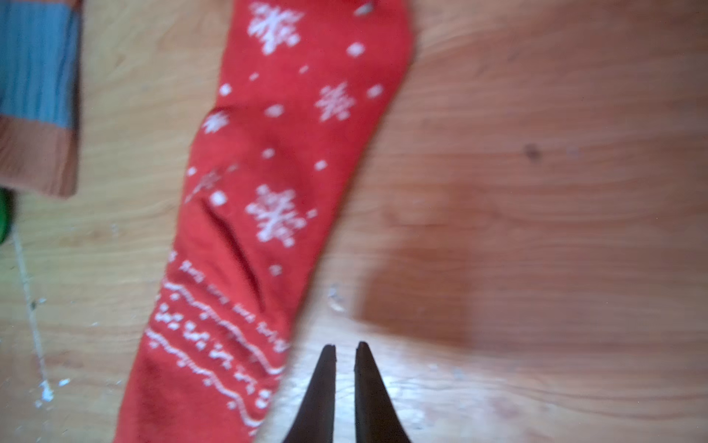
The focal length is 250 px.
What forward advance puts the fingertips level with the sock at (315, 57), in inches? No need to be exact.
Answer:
2
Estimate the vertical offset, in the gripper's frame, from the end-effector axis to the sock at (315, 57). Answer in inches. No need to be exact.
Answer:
up by 4
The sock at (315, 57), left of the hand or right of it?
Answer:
left
